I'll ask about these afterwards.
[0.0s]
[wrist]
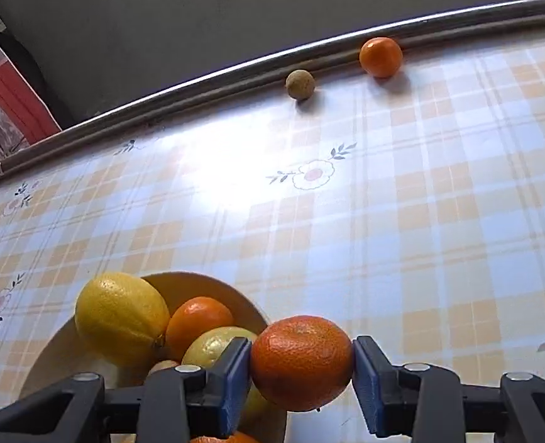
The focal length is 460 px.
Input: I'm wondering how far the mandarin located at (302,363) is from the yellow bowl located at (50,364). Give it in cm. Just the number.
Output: 23.1
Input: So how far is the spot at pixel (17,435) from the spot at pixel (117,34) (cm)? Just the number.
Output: 167.2
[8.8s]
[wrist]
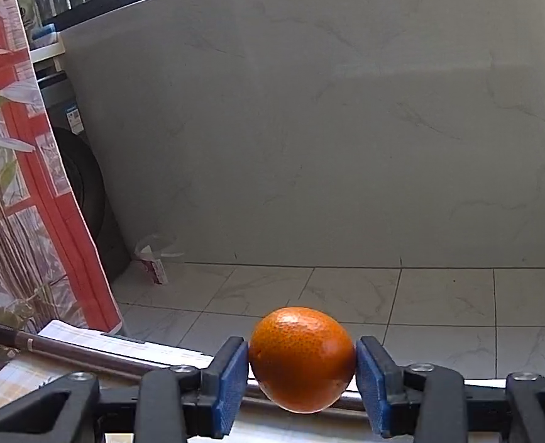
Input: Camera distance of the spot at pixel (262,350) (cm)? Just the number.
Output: 13.4
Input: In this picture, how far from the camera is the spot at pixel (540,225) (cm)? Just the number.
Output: 124.6
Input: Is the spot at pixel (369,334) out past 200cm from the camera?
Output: no
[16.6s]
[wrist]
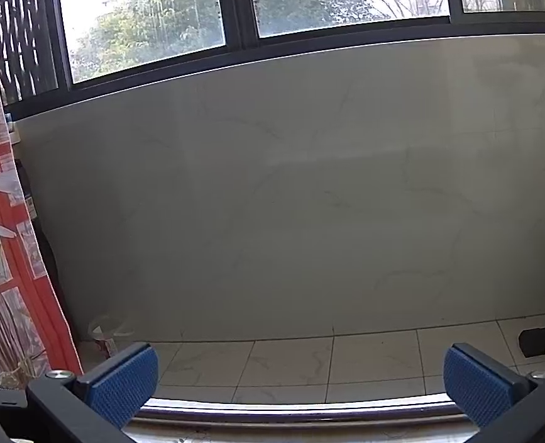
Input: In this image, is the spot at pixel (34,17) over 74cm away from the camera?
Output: yes
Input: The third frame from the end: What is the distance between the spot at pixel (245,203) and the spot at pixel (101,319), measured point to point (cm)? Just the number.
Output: 14.3
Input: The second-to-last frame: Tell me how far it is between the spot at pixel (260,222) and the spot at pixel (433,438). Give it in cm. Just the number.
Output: 153.8
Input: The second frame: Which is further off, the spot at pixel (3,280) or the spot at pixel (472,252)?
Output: spot at pixel (472,252)
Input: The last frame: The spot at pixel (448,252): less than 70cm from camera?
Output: no
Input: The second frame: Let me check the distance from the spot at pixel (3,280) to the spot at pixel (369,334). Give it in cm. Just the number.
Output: 93.7
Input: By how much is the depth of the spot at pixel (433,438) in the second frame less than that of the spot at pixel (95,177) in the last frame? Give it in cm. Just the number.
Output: 159.4
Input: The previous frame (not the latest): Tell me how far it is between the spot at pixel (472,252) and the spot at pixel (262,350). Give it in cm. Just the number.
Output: 138.6
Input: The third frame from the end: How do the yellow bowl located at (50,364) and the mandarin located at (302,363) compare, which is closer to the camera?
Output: mandarin
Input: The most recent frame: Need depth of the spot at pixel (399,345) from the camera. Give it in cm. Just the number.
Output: 152.7
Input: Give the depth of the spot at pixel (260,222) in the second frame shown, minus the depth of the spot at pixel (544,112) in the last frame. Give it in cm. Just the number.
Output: 33.1
